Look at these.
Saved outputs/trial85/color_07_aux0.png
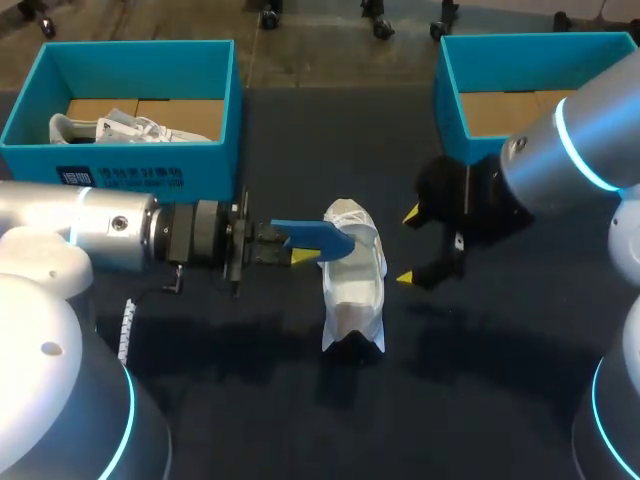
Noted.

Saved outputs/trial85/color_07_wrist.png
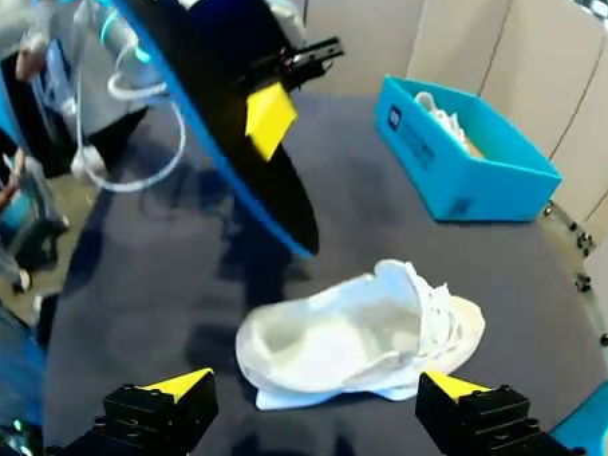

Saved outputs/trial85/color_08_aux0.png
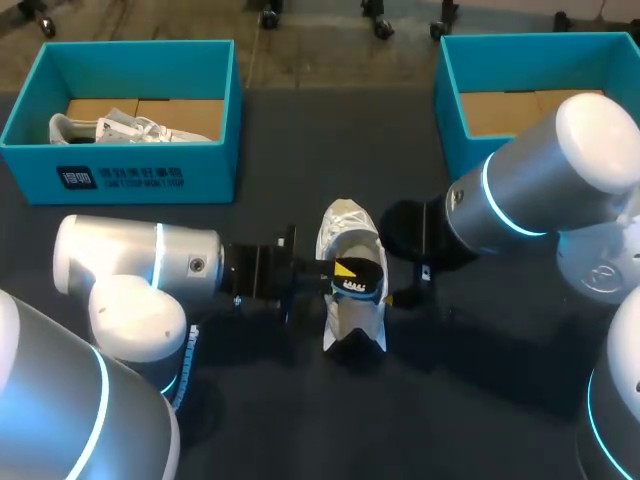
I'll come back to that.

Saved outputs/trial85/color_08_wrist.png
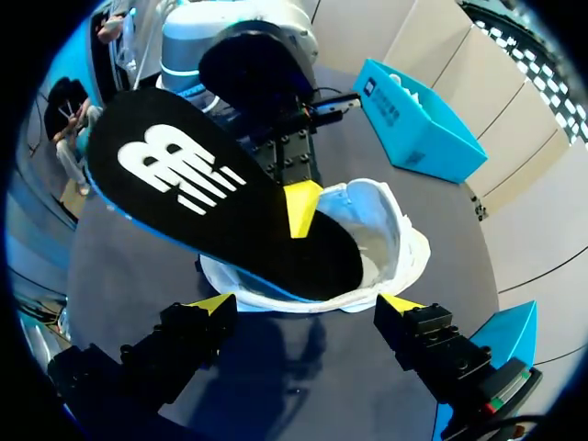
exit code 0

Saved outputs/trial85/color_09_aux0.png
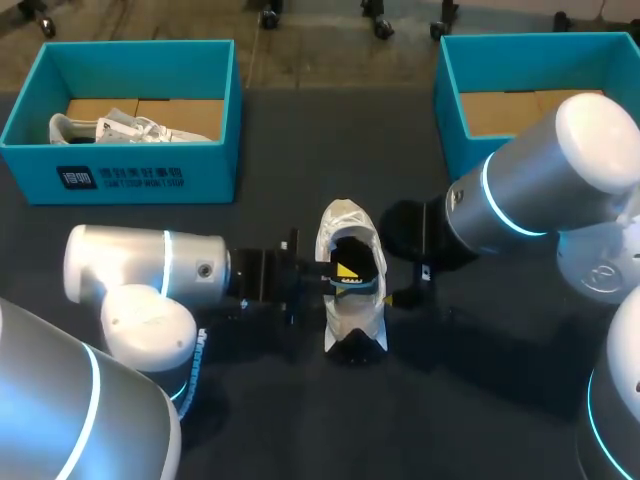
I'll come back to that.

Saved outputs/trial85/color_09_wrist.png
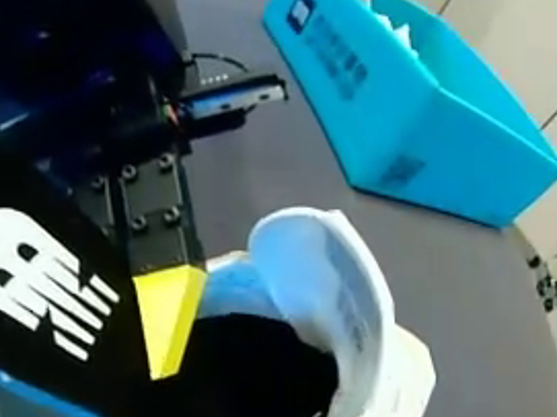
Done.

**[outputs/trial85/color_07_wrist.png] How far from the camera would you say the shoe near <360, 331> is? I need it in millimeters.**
269

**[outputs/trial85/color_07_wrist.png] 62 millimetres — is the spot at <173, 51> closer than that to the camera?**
No

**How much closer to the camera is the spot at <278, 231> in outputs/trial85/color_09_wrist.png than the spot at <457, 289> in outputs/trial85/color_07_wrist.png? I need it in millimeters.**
221

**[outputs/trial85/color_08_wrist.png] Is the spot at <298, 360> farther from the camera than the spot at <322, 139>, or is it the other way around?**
spot at <322, 139>

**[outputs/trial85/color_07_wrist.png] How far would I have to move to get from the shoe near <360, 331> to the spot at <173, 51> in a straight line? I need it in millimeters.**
275

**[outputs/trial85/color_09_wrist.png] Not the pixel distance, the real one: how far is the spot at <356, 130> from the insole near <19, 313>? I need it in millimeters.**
400

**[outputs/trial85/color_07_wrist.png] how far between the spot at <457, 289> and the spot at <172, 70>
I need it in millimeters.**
422

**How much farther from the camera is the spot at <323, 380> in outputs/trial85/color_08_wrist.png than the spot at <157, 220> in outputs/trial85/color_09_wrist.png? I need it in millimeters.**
38

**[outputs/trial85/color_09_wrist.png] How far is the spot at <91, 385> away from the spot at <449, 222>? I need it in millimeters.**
482

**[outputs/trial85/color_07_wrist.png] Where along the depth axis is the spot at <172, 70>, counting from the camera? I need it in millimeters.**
76

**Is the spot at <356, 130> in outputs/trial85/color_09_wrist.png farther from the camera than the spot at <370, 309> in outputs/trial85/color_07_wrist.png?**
Yes

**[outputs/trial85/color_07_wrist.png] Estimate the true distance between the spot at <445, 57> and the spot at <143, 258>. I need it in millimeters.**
2034

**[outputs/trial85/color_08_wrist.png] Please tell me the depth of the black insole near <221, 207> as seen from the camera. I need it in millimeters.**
79

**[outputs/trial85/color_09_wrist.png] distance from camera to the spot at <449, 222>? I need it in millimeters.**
502

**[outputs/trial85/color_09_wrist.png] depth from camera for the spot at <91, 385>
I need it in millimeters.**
95

